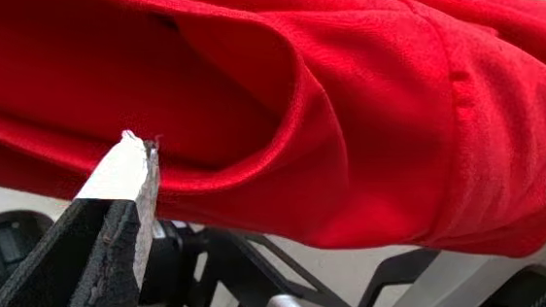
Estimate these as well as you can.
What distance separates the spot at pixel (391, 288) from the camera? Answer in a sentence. As far as I can tell, the spot at pixel (391, 288) is 75.3 cm from the camera.
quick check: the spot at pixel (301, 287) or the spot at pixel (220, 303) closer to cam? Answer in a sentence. Out of the spot at pixel (301, 287) and the spot at pixel (220, 303), closest to the camera is the spot at pixel (301, 287).
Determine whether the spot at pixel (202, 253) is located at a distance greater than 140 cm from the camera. no
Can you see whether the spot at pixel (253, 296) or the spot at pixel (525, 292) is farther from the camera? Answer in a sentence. Comparing how far the spot at pixel (253, 296) and the spot at pixel (525, 292) are from the camera, the farther is the spot at pixel (525, 292).
